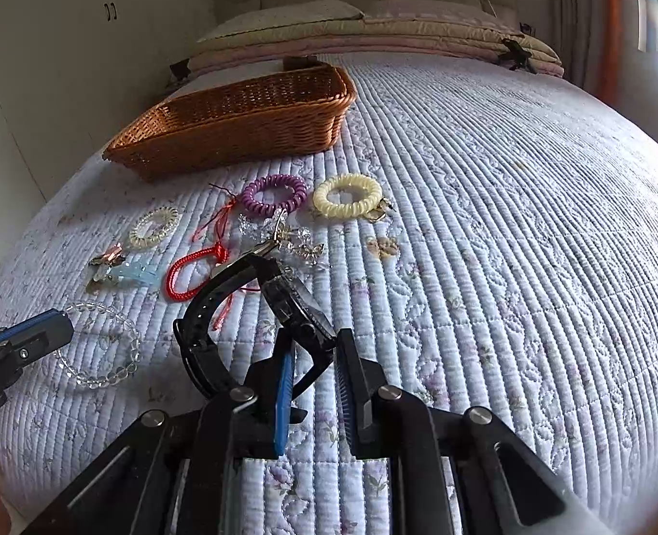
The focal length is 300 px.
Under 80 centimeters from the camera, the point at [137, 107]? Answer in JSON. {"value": false}
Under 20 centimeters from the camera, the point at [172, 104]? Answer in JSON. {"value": false}
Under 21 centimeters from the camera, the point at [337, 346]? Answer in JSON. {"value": true}
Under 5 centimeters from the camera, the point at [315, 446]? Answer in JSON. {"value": false}
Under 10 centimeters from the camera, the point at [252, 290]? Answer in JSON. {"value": false}
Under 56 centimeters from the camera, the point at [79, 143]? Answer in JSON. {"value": false}
